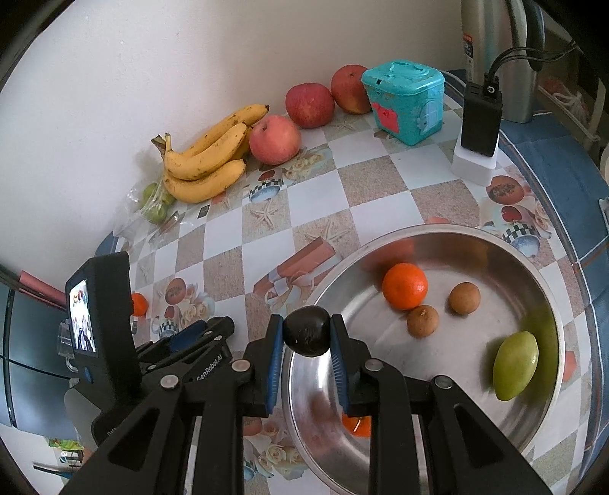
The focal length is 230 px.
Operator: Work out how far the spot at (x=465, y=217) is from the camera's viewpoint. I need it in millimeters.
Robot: The camera is 185mm from the spot at (x=465, y=217).
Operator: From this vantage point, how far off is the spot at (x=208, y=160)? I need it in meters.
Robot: I'd estimate 0.300m.
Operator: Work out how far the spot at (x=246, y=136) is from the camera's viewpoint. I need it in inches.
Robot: About 12.2in.
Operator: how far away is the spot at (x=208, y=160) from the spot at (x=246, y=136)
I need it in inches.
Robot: The distance is about 2.7in.
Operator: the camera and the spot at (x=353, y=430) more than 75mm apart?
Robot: Yes
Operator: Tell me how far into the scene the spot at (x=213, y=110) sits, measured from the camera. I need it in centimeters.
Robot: It's about 34.1cm away.
